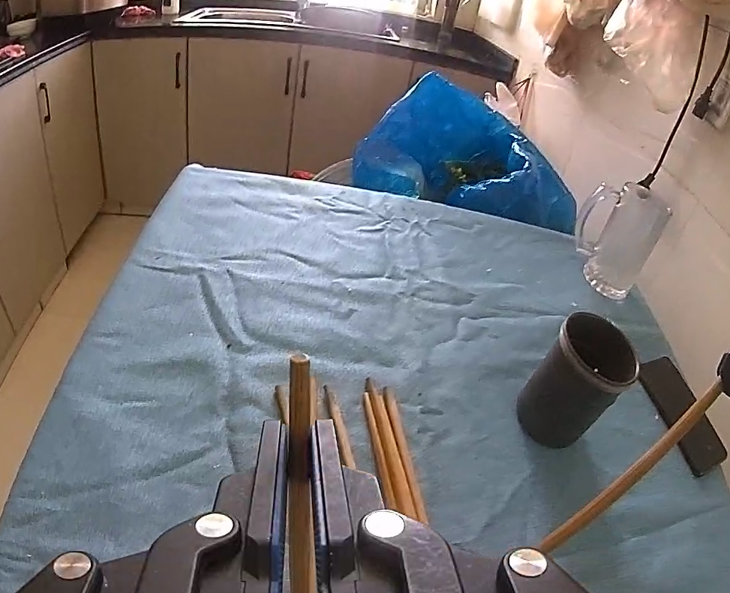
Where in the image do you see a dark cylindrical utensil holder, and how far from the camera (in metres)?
(576, 389), 0.341 metres

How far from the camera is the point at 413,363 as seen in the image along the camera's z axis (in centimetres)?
42.8

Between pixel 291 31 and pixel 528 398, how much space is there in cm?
133.5

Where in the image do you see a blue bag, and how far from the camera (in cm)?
(460, 161), 93.2 cm

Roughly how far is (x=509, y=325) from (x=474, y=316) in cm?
4.3

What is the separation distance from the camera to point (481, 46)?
5.304 feet

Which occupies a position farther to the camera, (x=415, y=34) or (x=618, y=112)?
(x=415, y=34)

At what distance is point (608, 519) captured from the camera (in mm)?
336

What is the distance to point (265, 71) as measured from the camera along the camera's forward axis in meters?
1.361

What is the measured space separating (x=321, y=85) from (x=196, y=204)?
3.422 feet

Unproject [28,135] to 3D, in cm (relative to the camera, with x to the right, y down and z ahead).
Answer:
(-91.4, -46.8, 97.6)

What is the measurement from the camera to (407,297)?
49.7cm

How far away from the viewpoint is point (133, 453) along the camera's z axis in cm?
29.2

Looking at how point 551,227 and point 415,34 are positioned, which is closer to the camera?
point 551,227

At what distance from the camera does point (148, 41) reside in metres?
1.237

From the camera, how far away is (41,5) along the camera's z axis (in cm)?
105.0

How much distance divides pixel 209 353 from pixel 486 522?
27.0 centimetres

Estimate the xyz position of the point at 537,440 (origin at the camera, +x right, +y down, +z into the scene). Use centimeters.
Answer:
(16.1, 12.8, 38.8)

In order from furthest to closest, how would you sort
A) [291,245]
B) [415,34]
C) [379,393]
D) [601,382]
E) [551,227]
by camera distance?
1. [415,34]
2. [551,227]
3. [291,245]
4. [379,393]
5. [601,382]
